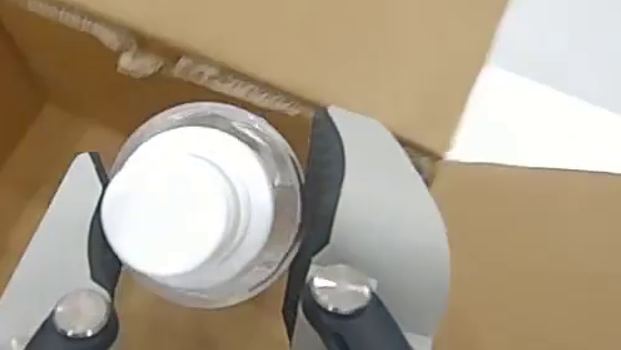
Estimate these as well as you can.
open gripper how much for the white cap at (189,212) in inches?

1.1

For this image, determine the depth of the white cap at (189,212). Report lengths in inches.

3.8

